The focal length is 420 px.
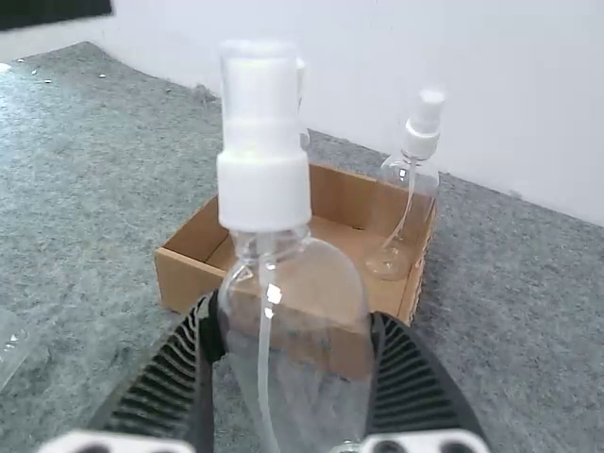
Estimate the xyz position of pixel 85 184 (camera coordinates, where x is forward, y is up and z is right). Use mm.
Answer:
(397, 40, -210)

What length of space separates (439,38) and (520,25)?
0.071 meters

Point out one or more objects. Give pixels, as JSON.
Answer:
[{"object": "clear plastic bottle", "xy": [284, 284]}]

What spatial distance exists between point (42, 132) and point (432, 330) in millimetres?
446

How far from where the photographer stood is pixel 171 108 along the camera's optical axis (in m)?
0.537

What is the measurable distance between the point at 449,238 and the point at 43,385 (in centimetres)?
32.4

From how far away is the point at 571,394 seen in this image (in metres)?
0.273

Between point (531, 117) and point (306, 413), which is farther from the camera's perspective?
point (531, 117)

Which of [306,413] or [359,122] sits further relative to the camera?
[359,122]

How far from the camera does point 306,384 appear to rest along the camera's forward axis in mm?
124

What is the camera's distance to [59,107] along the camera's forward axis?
20.18 inches

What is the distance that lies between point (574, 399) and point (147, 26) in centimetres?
62.5

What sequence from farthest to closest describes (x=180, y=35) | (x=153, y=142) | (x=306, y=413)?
(x=180, y=35)
(x=153, y=142)
(x=306, y=413)

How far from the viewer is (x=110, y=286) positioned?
30.6 centimetres

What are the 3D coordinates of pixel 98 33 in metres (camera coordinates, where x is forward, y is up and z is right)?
(0.631, 0.287, -0.314)

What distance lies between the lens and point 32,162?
0.417 metres

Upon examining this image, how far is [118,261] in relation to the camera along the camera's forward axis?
32.5 centimetres

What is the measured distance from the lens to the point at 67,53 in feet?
2.080
